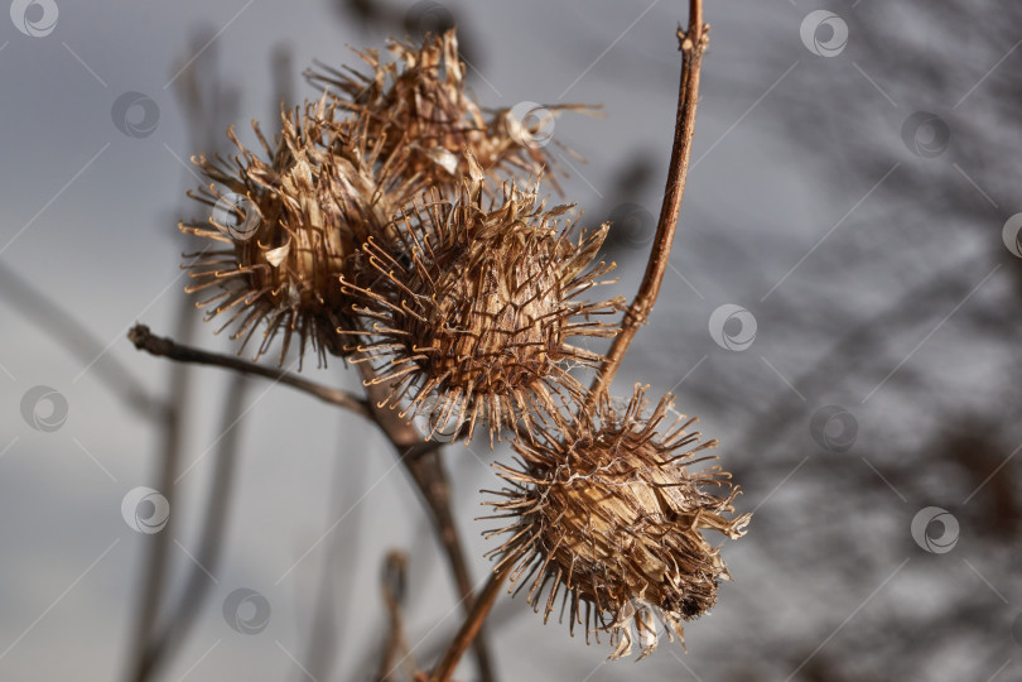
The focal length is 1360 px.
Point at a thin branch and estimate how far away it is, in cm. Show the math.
Pixel: (244, 368)
Edges: (128, 332), (370, 411)
Size in pixels = sqrt((370 - 128)^2 + (411 - 332)^2) = 255 px
True size: about 2.7 cm
Depth = focal length * true size / size in pixels = 1360 * 2.7 / 255 = 14.4 cm
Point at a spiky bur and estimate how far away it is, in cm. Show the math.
Pixel: (439, 113)
Edges: (316, 65), (555, 166)
Size in pixels = sqrt((555 - 316)^2 + (166 - 65)^2) = 259 px
True size: about 2.8 cm
Depth = focal length * true size / size in pixels = 1360 * 2.8 / 259 = 14.7 cm
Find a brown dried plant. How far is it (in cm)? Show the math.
Pixel: (480, 311)
Edges: (386, 384), (606, 225)
Size in pixels = sqrt((606 - 386)^2 + (384 - 225)^2) = 271 px
True size: about 2.5 cm
Depth = focal length * true size / size in pixels = 1360 * 2.5 / 271 = 12.5 cm
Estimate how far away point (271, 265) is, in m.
0.133
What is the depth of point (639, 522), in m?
0.125
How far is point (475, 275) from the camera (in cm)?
12.6
